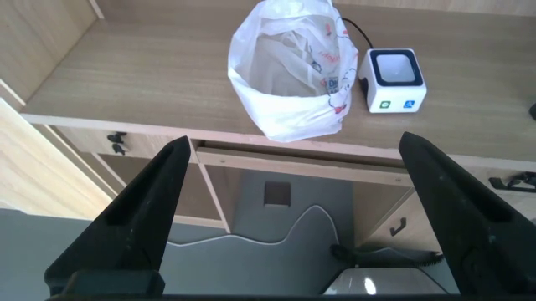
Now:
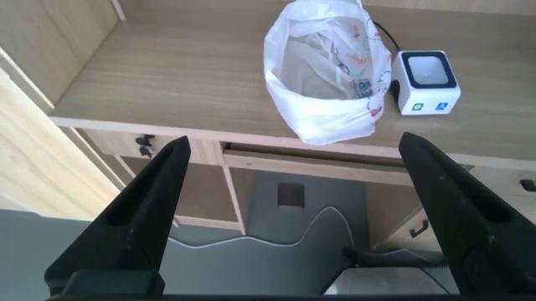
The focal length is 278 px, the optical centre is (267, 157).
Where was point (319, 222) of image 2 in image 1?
[304, 221]
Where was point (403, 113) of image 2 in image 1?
[371, 111]
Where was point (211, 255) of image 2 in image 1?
[196, 253]
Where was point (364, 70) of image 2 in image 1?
[335, 68]
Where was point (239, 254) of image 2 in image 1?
[223, 252]
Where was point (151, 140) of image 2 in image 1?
[123, 137]
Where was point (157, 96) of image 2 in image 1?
[129, 94]
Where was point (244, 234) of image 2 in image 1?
[229, 232]
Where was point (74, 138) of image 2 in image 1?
[48, 135]
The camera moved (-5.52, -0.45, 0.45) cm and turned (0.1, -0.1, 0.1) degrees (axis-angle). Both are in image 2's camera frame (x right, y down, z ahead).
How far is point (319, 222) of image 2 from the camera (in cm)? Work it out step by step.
Match in image 1: (304, 221)
Lens distortion: small
Without the rotation = (304, 221) rotated by (-0.1, 0.1, -0.1) degrees = (305, 221)
Parallax in x = 305 - 319 = -14 px
Pixels from centre = 305 - 267 = 38 px
Depth = (focal length * move right - pixels from centre * move ahead) / parallax = (278 * (-5.52) - 38 * 0.45) / (-14) = (-1534.56 - 17.1) / (-14) = -1551.66 / (-14) = 110.8 cm
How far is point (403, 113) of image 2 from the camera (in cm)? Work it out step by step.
Match in image 1: (371, 111)
Lens distortion: small
Without the rotation = (371, 111) rotated by (-0.1, 0.1, -0.1) degrees = (371, 111)
Parallax in x = 371 - 403 = -32 px
Pixels from centre = 371 - 267 = 104 px
Depth = (focal length * move right - pixels from centre * move ahead) / parallax = (278 * (-5.52) - 104 * 0.45) / (-32) = (-1534.56 - 46.8) / (-32) = -1581.36 / (-32) = 49.4 cm
